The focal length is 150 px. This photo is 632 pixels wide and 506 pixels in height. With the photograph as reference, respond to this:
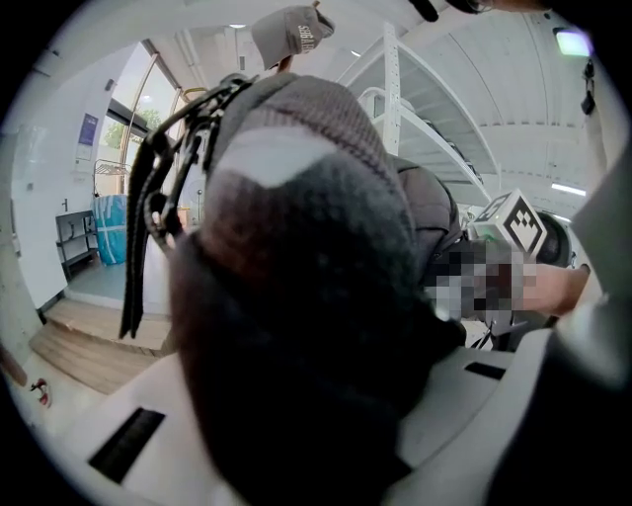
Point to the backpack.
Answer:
(306, 295)

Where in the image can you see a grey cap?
[288,30]

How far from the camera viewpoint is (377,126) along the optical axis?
0.477 metres
